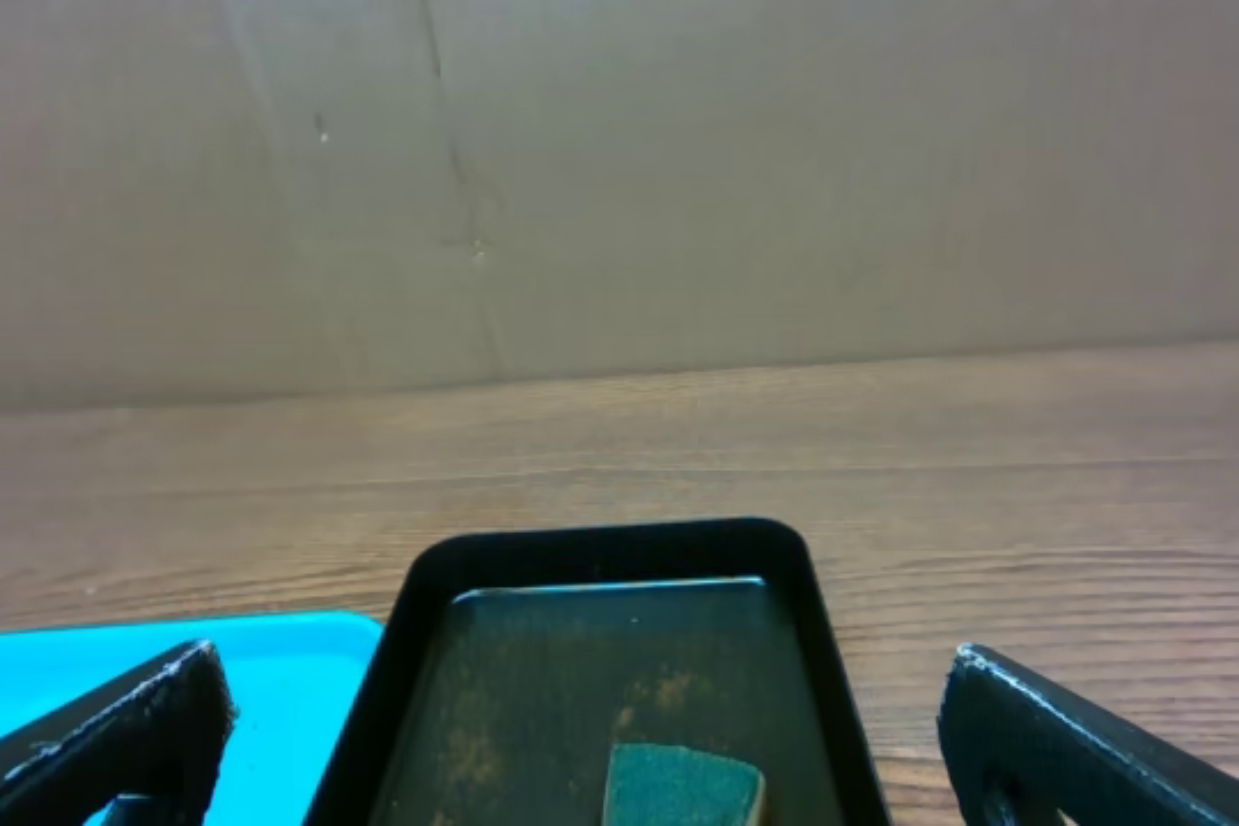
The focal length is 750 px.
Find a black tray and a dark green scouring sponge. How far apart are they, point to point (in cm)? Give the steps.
Black tray: at (579, 641), depth ≈ 35.3 cm
Dark green scouring sponge: at (675, 788), depth ≈ 24.8 cm
Offset across the image ≈ 3.7 cm
Depth offset = 35.3 − 24.8 = 10.5 cm
Distance = √(offset across the image² + depth offset²) = √(3.7² + 10.5²) = 11.1 cm
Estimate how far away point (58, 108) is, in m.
0.591
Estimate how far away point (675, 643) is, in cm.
34.3
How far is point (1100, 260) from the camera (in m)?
0.549
